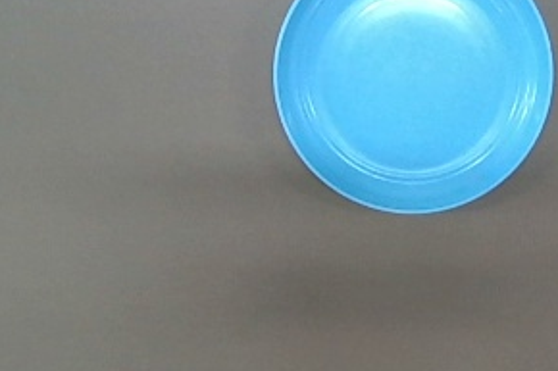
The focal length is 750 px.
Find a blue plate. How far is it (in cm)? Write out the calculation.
Position in the image: (412, 56)
Endpoints: (274, 74), (553, 74)
Apparent span = 553 - 274 = 279 px
Physical span: about 19.7 cm
Distance = focal length * physical span / apparent span = 750 * 19.7 / 279 = 53.0 cm
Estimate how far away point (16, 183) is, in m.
0.567
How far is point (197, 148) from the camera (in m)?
0.560
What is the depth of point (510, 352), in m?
0.596
